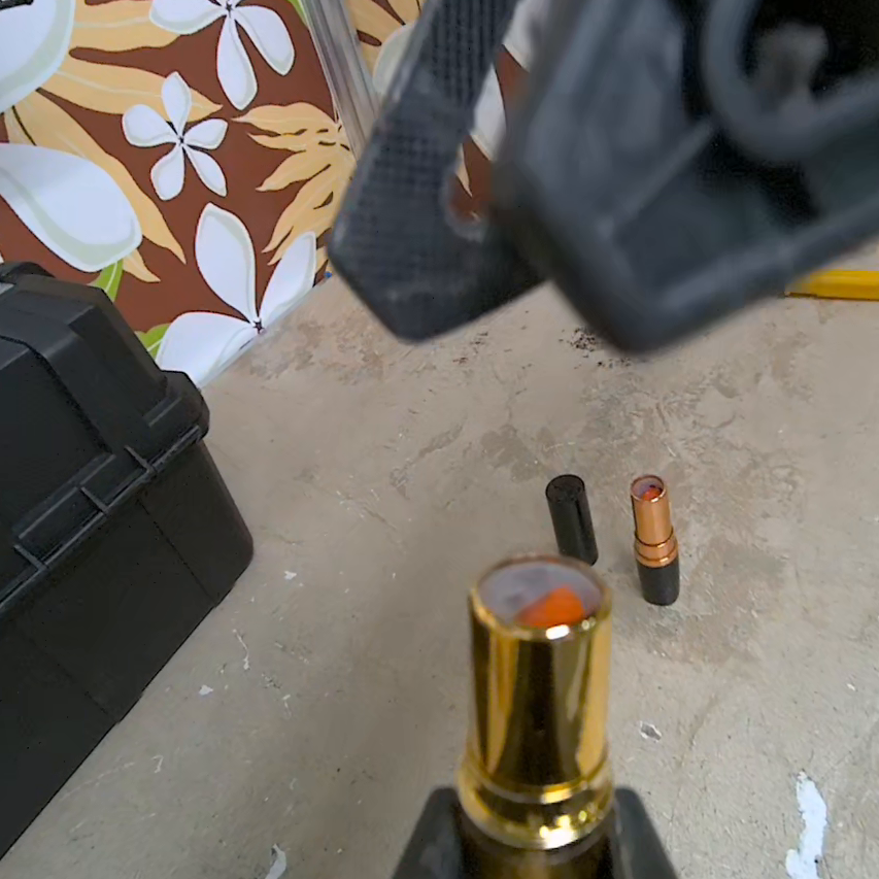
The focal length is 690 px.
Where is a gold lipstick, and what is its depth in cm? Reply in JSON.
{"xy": [536, 780], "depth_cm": 7.9}
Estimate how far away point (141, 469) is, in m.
0.327
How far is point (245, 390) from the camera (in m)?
0.577
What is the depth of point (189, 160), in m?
0.613
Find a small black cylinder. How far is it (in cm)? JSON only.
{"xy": [563, 493], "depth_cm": 34.0}
